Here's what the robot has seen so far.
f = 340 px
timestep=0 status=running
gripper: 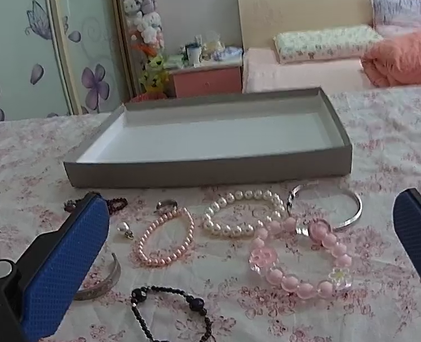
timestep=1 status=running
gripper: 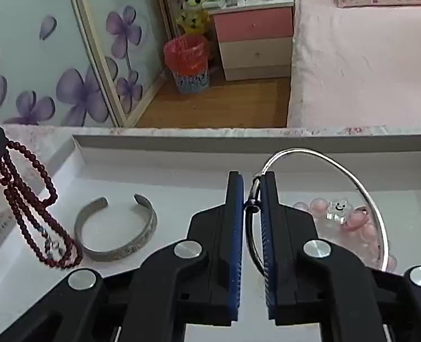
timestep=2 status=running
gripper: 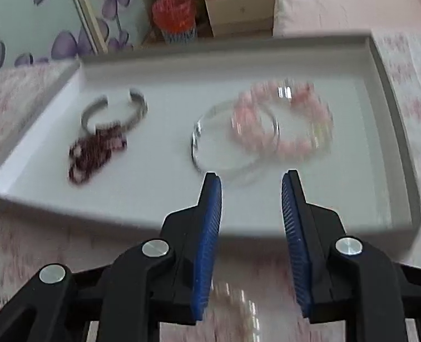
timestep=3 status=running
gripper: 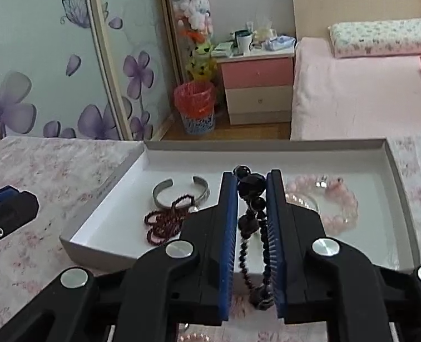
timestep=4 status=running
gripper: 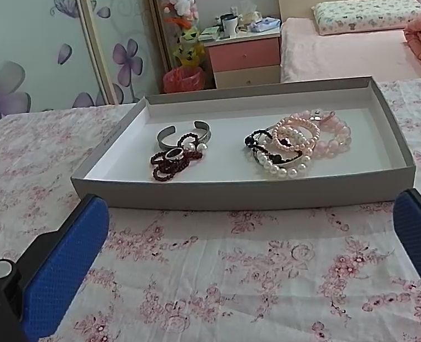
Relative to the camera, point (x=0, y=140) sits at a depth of 57 cm.
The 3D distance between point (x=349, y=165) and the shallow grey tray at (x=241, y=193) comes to 12 cm.
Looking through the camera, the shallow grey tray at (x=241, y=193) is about 29 cm away.
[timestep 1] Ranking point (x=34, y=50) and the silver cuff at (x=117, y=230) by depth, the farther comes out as point (x=34, y=50).
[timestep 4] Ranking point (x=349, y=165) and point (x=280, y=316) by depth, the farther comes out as point (x=349, y=165).
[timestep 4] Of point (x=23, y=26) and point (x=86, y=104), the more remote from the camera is point (x=86, y=104).
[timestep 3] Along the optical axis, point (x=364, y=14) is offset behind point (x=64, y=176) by 133 cm.
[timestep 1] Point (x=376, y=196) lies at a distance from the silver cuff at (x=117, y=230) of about 20 cm.
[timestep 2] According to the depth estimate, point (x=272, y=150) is 25 cm from the camera.
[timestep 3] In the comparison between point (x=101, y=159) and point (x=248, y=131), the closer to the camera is point (x=101, y=159).
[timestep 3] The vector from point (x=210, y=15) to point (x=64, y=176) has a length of 190 cm.
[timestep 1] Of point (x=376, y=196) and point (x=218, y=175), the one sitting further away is point (x=218, y=175).
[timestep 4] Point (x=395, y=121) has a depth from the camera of 30 cm.
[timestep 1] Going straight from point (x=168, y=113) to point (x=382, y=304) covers 185 cm.
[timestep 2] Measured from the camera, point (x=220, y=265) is 20 cm away.
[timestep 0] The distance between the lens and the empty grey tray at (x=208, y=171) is 36 cm.
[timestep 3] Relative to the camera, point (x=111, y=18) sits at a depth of 161 cm.
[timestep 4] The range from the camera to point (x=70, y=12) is 141 cm.
